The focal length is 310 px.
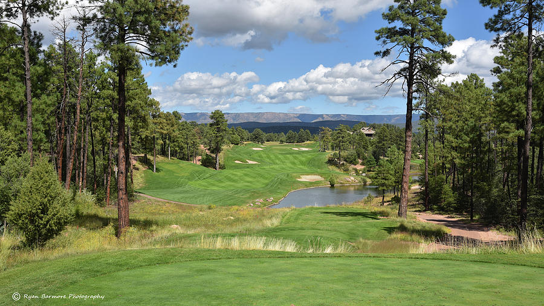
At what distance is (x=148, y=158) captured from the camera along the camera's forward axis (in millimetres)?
70125

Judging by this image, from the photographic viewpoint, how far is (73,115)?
120ft

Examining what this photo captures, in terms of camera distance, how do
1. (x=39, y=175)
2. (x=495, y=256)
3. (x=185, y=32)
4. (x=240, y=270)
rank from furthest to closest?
(x=185, y=32) → (x=39, y=175) → (x=495, y=256) → (x=240, y=270)

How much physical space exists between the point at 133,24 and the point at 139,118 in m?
30.8

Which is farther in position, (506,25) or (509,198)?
(509,198)

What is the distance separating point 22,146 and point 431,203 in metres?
45.6

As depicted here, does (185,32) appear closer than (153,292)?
No

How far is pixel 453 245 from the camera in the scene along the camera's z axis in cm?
1455

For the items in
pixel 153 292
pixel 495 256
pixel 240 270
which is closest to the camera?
pixel 153 292

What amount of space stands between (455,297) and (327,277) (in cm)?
270

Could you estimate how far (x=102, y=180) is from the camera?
165 feet

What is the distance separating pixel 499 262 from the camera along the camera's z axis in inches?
365

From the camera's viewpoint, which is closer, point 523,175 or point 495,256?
point 495,256

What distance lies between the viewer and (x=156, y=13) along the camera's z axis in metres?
16.3

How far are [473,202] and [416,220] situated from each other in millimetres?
14186

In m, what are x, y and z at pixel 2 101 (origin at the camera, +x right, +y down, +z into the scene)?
(-22.81, -4.33, 26.45)

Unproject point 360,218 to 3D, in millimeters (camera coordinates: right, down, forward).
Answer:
(6722, 4933, 23703)

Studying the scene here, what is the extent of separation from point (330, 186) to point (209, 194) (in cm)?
3491

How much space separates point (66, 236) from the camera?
52.8ft

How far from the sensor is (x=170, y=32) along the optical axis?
1684cm

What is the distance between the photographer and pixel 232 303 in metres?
5.39

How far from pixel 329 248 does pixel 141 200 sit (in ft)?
117

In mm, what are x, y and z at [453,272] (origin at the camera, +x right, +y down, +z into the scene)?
(4536, 2981, 7797)
